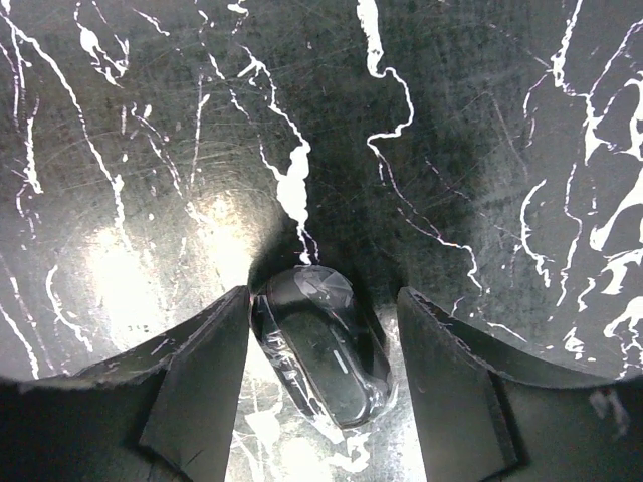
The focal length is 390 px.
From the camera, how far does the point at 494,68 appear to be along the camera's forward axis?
12.6 centimetres

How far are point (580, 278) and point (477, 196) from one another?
51 millimetres

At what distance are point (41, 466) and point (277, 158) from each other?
110mm

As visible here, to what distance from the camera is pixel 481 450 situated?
0.229 ft

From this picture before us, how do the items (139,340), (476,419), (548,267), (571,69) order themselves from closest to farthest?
(476,419), (571,69), (548,267), (139,340)

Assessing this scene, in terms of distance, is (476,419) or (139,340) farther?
(139,340)

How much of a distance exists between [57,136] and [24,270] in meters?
0.06

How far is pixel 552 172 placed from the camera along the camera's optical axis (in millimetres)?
134

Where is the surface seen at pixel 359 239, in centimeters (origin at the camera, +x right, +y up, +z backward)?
(1.3, 0.2, -14.6)

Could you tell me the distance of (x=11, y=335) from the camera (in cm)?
17.1

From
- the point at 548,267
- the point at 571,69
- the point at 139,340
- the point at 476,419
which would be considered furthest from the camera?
the point at 139,340

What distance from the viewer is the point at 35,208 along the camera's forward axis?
0.498ft

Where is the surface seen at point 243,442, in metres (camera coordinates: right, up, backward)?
(-0.038, -0.091, -0.180)

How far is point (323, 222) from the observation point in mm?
145

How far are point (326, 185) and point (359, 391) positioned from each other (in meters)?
0.07

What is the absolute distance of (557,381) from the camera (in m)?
0.06

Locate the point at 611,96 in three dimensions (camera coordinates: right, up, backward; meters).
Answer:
(0.092, 0.048, -0.126)

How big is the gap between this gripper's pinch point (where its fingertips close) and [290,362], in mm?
26

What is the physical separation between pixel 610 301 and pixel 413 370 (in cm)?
8.5

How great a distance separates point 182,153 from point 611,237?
0.16 m

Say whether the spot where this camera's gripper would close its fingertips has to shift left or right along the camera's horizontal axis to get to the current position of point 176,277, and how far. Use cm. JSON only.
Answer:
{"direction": "left", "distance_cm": 5.8}

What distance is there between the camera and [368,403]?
13.9 cm

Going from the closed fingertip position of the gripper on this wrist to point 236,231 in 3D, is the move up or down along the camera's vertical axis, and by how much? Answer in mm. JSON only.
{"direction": "up", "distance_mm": 25}

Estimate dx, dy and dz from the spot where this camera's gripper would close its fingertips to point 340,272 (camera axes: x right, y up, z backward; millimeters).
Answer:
(7, 9, -2)

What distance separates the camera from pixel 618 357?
0.503 ft

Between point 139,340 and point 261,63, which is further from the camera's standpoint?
point 139,340
